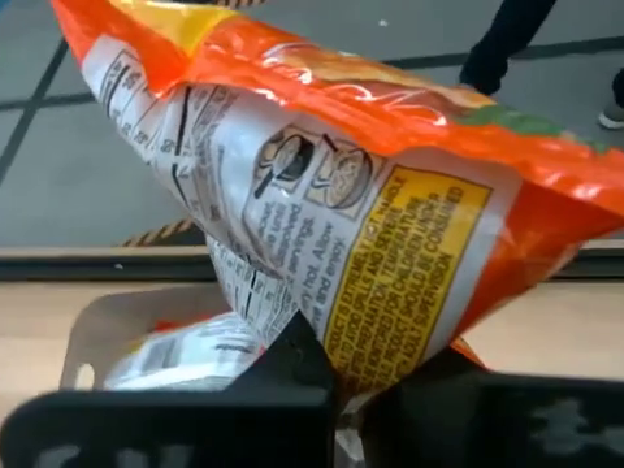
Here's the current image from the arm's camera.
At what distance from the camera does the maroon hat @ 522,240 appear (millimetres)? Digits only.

No maroon hat in view.

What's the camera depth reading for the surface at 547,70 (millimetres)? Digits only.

1544

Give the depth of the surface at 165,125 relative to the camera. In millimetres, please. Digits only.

90

